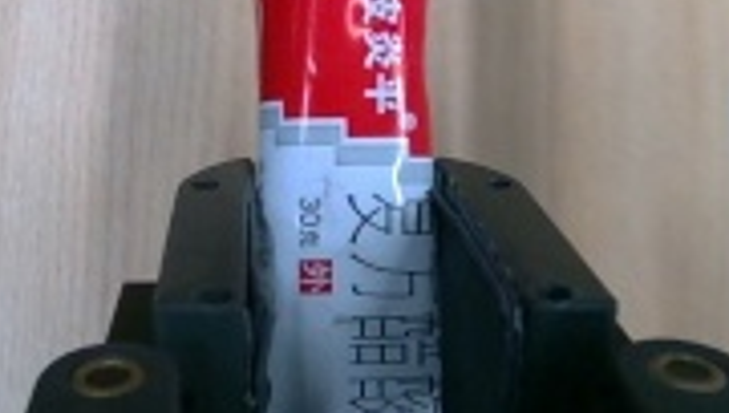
1. What's the distance between the tube @ [342, 50] and the point at [245, 10]?
roughly 0.055 metres
2. Which would the camera see as farther away: the point at [220, 196] or the point at [718, 366]?
the point at [220, 196]
3. distance camera the point at [605, 354]
roughly 0.076 metres
4. How far from the point at [415, 277] is the point at [718, 366]?
roughly 0.031 metres
